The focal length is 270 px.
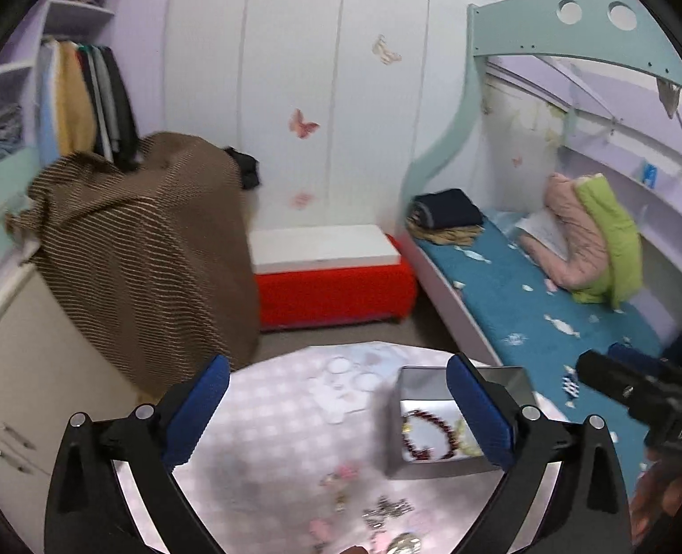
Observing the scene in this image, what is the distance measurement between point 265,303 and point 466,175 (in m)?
1.19

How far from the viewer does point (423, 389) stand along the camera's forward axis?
25.6 cm

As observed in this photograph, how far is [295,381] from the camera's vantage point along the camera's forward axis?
290 millimetres

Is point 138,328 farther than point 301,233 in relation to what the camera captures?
No

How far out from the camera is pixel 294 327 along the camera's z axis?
120.8 cm

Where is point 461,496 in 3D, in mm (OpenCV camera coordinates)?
(117, 210, 179)

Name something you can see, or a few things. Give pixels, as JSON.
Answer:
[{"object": "tin", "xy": [506, 379]}]

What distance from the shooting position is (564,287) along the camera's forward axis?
0.92 metres

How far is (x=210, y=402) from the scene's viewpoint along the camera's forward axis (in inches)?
3.42

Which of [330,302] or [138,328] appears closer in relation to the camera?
[138,328]

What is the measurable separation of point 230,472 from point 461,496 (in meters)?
0.22

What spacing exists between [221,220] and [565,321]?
4.036 ft

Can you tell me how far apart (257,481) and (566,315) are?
114.7 cm

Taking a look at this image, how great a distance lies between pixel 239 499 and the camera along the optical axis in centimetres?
17.4

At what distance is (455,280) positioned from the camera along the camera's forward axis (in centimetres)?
95.6

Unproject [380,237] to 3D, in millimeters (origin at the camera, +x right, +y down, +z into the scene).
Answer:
(184, -182, 1253)

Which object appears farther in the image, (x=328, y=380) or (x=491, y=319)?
(x=491, y=319)

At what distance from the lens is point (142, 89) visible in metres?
0.69
